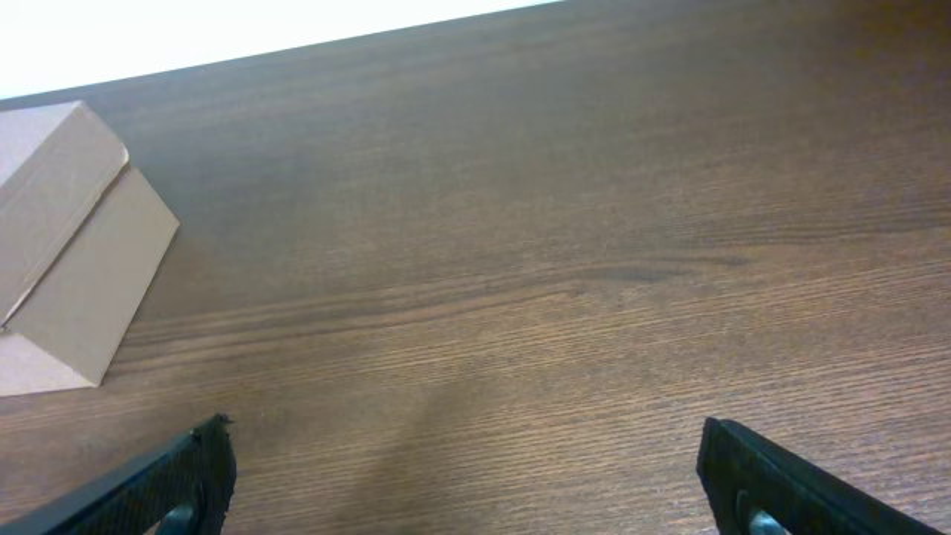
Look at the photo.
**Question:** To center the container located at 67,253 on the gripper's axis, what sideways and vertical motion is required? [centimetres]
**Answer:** left 22, down 3

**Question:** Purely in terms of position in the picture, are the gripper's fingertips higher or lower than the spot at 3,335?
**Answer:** lower

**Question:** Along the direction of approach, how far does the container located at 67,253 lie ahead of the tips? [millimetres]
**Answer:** 161

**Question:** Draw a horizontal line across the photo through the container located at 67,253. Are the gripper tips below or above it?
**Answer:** below

